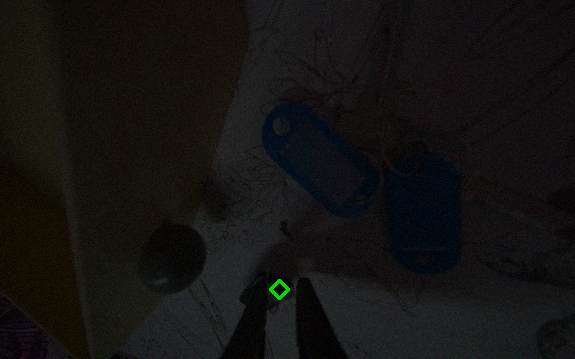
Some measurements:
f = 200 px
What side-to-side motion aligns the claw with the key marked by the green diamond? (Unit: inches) Estimate: 0.1 inches left.
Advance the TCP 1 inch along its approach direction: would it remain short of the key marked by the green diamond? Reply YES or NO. NO
